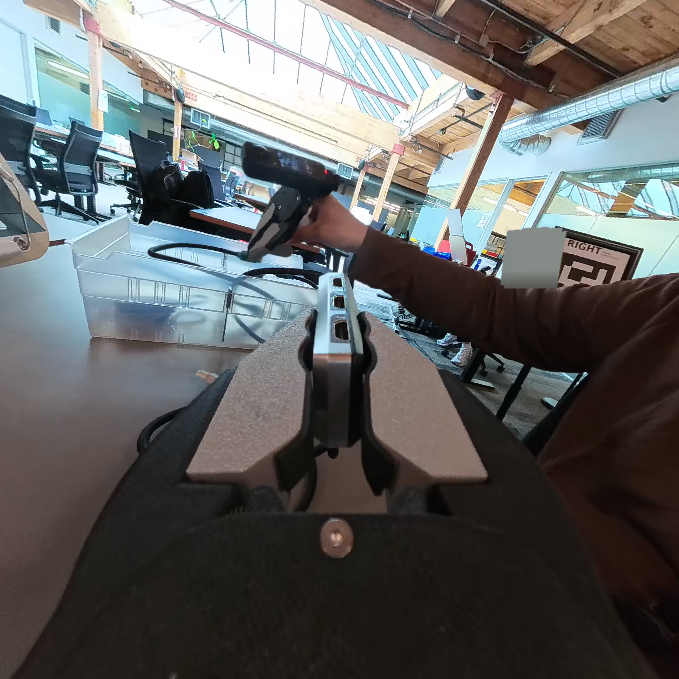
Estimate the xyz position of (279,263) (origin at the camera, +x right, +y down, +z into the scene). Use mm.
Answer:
(-110, -138, 521)

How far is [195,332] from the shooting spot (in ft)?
1.13

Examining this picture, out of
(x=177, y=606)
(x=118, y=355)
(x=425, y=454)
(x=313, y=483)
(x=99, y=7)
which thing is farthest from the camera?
(x=99, y=7)

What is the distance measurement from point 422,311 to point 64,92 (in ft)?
26.02

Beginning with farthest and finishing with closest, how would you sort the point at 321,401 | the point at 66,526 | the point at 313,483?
the point at 313,483, the point at 66,526, the point at 321,401

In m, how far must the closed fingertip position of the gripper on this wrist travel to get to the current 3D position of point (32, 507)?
0.20

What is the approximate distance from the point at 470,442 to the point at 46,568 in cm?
21.0

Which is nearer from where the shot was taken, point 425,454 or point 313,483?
point 425,454

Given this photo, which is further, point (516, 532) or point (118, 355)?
point (118, 355)

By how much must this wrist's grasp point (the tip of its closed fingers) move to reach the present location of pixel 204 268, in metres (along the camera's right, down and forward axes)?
(-0.147, -0.063, 0.158)

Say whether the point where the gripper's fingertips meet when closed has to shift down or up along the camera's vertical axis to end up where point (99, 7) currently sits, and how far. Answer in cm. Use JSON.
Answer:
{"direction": "up", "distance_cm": 530.8}

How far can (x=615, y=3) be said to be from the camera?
2.44 m

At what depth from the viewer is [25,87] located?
4667mm

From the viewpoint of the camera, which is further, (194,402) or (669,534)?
(669,534)

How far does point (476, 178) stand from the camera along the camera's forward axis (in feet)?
13.32

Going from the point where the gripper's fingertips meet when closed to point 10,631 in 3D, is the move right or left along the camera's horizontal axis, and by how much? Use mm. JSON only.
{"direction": "left", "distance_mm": 139}

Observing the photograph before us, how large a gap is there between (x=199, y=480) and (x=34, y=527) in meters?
0.18

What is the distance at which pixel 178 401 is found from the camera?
263 millimetres

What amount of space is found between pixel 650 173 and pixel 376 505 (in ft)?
16.20

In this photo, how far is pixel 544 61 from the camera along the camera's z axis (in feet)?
11.49

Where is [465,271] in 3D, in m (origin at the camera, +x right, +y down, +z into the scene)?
(0.212, -0.114, 0.479)

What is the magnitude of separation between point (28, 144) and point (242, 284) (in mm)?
2992

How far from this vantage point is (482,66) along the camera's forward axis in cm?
351.4

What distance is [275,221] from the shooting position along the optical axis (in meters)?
0.45

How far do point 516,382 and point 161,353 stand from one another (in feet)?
3.67

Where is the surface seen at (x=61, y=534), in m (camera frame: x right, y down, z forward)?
(-0.151, 0.106, 0.154)

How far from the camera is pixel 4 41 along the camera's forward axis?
14.197 ft
